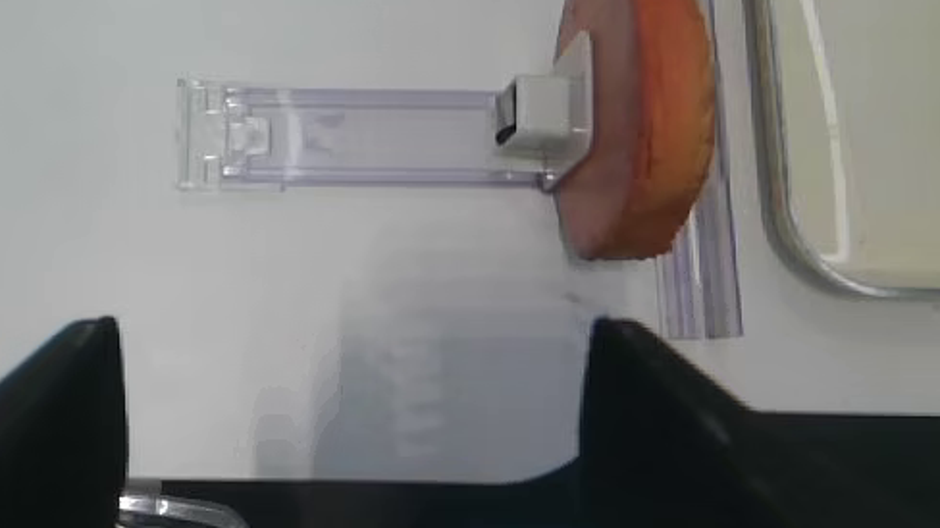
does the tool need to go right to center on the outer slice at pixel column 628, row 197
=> Yes.
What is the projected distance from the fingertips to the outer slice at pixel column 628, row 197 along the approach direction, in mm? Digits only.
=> 117
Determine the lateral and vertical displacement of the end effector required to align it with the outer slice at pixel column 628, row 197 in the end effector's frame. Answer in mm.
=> 72 right, 33 down
